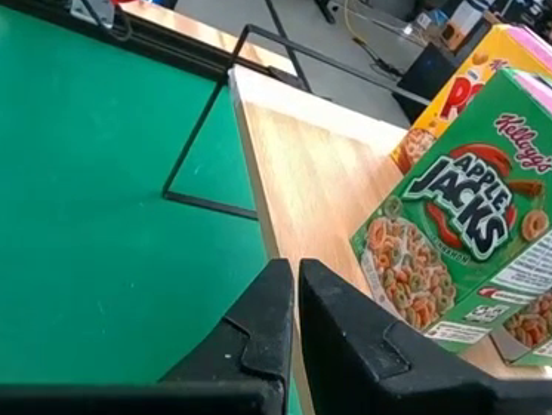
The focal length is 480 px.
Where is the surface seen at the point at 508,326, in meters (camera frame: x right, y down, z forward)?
(0.130, 0.067, 0.274)

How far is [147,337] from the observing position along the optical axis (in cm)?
33.5

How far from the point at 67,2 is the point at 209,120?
0.721 ft

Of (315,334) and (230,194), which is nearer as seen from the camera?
(315,334)

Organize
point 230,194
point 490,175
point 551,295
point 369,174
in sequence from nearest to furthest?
point 490,175 < point 551,295 < point 369,174 < point 230,194

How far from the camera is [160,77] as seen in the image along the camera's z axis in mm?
596

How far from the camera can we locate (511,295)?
0.695 feet

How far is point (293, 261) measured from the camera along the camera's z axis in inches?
9.60

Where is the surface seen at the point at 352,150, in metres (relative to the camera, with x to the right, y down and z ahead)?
(0.057, -0.043, 0.366)

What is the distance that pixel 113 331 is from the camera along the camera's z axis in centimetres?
32.5

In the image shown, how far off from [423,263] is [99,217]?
0.266 meters

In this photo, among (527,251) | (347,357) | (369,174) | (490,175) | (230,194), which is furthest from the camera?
(230,194)

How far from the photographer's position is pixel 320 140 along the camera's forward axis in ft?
1.159

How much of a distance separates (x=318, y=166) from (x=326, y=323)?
9.93 inches

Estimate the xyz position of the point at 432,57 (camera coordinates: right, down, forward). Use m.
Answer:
(1.048, -1.006, 3.266)

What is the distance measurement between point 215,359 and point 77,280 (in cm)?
30.7

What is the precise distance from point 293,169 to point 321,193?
0.076 feet

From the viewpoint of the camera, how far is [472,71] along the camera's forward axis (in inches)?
13.39

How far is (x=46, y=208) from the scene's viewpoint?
1.210 feet

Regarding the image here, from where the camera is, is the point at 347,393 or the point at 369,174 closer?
the point at 347,393

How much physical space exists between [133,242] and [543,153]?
29.9 centimetres

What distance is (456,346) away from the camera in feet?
0.792

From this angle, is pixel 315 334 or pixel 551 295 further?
pixel 551 295
